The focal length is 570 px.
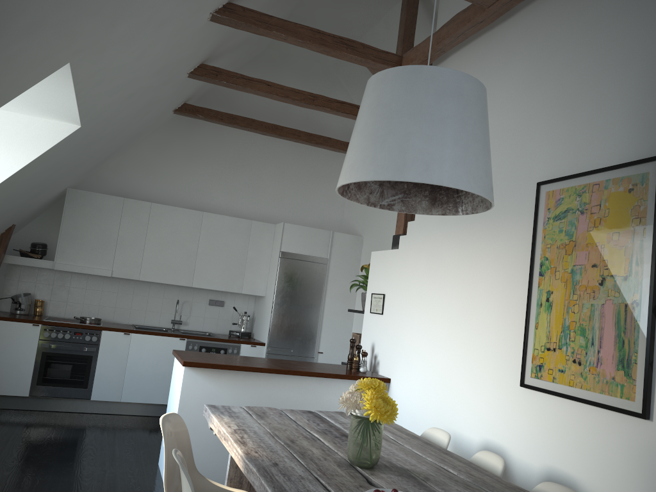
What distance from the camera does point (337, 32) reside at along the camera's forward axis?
6961 millimetres

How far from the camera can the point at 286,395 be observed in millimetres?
4382

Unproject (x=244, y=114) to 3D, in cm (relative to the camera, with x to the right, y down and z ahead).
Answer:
(-110, -173, 750)

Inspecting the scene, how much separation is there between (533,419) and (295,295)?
4016 millimetres

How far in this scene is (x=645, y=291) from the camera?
2555mm

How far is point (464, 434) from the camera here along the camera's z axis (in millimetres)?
3652

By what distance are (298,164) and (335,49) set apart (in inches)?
126

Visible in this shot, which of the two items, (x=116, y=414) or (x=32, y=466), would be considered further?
(x=116, y=414)

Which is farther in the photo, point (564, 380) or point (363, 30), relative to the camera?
point (363, 30)

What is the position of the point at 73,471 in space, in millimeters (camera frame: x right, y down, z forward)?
(-1877, 1659, 4187)

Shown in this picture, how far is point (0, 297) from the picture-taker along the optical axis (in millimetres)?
6375

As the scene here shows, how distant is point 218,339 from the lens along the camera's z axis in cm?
648

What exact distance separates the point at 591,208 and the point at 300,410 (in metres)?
2.02

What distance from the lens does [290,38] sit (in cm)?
451

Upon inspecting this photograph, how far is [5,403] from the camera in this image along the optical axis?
5732 millimetres

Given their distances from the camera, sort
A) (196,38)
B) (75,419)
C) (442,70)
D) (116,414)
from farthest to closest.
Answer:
(116,414) → (75,419) → (196,38) → (442,70)

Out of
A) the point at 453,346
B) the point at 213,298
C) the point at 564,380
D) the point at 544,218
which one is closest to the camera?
the point at 564,380

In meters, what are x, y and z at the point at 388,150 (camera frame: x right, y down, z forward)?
(0.24, -0.38, 2.26)

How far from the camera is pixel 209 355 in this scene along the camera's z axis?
467 cm

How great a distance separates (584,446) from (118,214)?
533 cm

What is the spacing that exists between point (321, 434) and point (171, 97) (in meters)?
4.30

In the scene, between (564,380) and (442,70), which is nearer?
(442,70)

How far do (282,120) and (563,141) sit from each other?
4987mm
